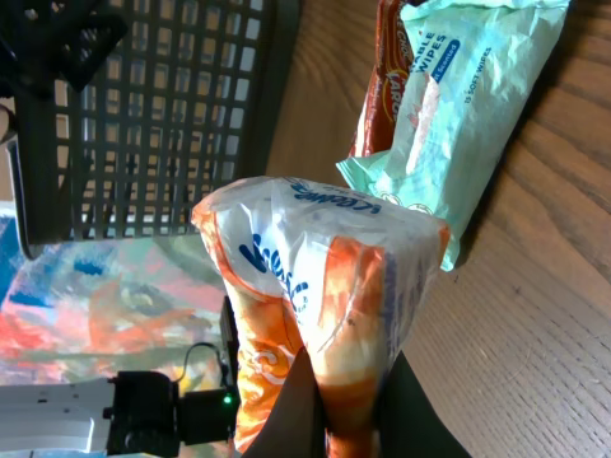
Operator: Please tell me the depth of the spot at pixel (102, 417) as seen from the camera. In metres, please.
Robot: 0.458 metres
Operator: Tell which is farther away: the spot at pixel (457, 218) or the spot at pixel (371, 437).
Robot: the spot at pixel (457, 218)
Operator: From where the camera stands, is the spot at pixel (294, 249) or the spot at pixel (343, 172) closer?
Robot: the spot at pixel (294, 249)
Operator: the depth at the spot at pixel (24, 411)? In metres, please.
Robot: 0.441 metres
Operator: Is the spot at pixel (106, 23) less than 0.2 metres from the camera?
Robot: no
Operator: Any idea how far the spot at pixel (106, 23) is from the spot at pixel (294, 249)? In metres, please.
Robot: 0.411 metres
